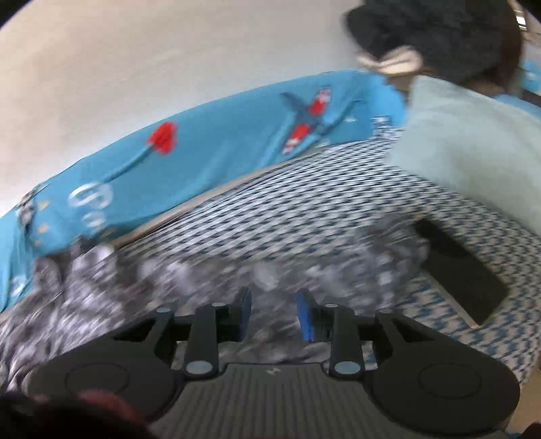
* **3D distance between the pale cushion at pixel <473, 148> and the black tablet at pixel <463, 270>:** 22.2 centimeters
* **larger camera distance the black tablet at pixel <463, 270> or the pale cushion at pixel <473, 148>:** The pale cushion
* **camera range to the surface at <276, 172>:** 49.1 centimeters
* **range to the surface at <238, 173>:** 48.5 centimeters
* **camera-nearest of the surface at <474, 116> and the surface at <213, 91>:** The surface at <474, 116>
